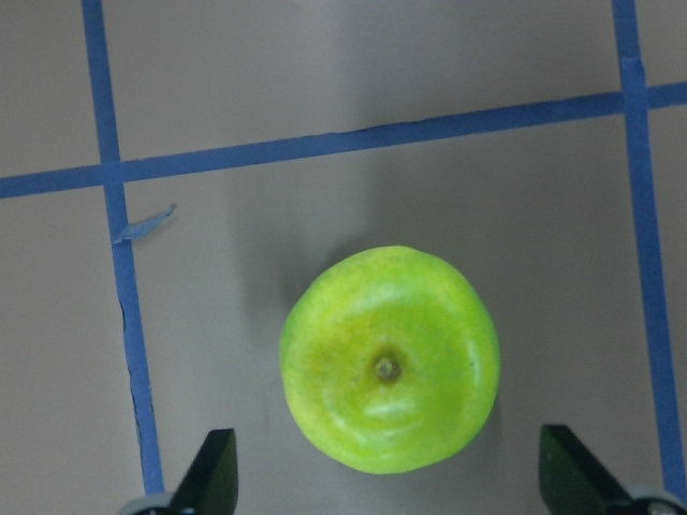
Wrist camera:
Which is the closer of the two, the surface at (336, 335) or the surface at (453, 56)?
surface at (336, 335)
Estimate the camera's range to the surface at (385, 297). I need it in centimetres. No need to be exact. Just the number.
17
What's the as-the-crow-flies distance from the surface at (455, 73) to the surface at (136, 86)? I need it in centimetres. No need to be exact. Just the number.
15
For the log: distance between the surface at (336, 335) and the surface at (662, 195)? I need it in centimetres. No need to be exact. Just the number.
16
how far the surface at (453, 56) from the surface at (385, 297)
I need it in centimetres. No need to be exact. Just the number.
12
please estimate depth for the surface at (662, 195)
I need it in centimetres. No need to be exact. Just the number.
22
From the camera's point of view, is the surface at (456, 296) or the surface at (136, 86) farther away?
surface at (136, 86)
